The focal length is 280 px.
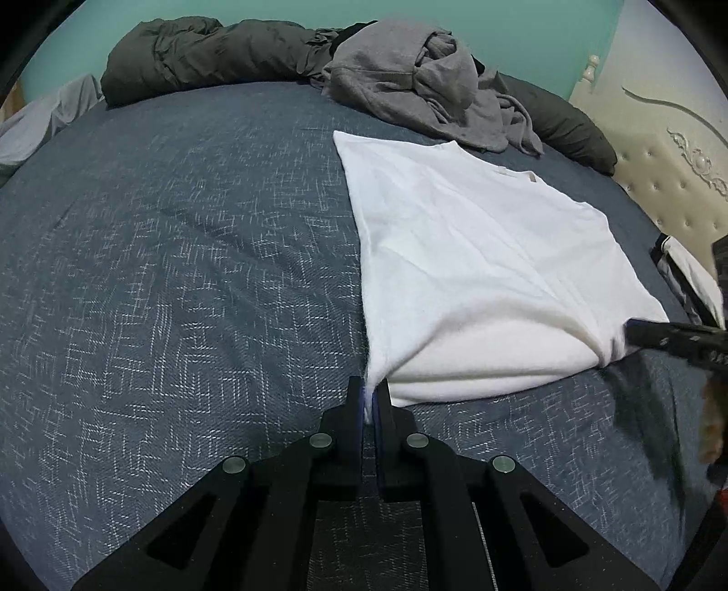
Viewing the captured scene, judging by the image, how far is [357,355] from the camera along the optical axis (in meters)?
0.140

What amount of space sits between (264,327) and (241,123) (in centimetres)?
32.2

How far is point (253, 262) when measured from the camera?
155mm

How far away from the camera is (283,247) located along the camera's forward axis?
0.546 ft

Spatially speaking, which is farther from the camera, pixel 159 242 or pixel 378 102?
pixel 378 102

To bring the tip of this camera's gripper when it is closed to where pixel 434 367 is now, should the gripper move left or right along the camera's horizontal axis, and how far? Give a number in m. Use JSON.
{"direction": "right", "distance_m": 0.034}

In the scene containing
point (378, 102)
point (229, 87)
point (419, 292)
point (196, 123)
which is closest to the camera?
point (419, 292)

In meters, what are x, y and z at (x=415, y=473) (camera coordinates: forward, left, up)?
(0.070, -0.015, -0.049)

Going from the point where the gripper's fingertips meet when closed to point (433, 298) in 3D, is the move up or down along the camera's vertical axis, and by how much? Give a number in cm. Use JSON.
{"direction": "up", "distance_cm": 4.0}

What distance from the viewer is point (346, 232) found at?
189mm

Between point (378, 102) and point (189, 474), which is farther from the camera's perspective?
point (378, 102)

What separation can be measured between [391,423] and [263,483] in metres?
0.048

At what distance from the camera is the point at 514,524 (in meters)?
0.042

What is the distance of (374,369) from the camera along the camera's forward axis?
122 mm

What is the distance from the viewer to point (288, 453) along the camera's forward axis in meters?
0.073

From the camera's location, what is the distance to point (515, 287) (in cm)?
16.2

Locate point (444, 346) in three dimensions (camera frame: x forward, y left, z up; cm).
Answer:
(13.5, -4.0, -1.9)

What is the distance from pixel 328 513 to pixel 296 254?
0.143 metres

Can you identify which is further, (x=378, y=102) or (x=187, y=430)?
(x=378, y=102)

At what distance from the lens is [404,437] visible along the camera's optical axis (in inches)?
3.29

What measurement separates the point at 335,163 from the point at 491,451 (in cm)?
27.2

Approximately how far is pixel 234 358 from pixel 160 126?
0.426m

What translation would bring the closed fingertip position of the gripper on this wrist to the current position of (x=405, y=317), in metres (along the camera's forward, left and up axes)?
(0.006, -0.020, 0.030)

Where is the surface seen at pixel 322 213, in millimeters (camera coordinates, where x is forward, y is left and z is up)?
(196, 32, 69)

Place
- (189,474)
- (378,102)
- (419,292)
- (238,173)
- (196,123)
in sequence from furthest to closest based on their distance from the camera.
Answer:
1. (378,102)
2. (196,123)
3. (238,173)
4. (419,292)
5. (189,474)

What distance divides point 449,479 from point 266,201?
0.208 metres

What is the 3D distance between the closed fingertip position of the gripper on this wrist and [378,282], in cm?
5.2
